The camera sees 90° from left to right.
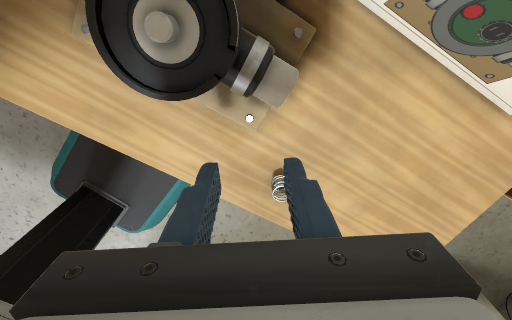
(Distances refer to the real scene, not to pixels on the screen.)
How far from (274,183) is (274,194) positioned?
0.011 m

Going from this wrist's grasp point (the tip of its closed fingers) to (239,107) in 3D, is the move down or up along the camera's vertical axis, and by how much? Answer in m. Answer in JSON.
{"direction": "up", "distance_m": 0.056}

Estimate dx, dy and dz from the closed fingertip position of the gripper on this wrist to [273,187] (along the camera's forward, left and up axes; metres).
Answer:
(0.095, -0.020, -0.019)

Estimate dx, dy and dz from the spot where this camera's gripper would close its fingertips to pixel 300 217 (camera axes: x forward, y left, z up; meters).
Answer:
(-0.059, -0.021, -0.015)

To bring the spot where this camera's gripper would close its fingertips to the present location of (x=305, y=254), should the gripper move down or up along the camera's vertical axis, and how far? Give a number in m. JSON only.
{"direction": "down", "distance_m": 0.017}

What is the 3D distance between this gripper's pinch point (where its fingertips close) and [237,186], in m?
0.116

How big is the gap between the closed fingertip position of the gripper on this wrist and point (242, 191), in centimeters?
11.9

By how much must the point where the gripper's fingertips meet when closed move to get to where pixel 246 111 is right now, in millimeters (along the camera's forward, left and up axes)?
(66, 6, 52)

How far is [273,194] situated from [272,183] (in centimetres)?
1.7

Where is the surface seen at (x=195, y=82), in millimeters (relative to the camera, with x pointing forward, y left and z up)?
(151, 36, 46)

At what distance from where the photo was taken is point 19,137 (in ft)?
3.690

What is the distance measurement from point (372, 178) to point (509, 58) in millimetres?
142

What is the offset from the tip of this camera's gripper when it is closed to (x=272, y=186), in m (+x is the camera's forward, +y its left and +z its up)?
(0.100, -0.020, -0.018)

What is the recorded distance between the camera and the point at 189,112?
242 mm

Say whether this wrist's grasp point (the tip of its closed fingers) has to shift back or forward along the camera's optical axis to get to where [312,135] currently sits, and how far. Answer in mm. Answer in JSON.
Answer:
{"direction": "forward", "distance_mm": 89}

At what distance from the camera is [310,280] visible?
0.204 ft

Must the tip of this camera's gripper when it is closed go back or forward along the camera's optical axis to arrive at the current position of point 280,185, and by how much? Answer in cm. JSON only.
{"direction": "forward", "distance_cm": 8.7}

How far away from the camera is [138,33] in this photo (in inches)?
5.50

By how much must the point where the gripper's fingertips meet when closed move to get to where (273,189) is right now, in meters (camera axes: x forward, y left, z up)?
(0.090, -0.020, -0.021)

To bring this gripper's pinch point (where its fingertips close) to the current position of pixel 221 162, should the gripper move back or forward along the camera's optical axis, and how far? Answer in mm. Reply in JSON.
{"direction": "forward", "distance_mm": 101}
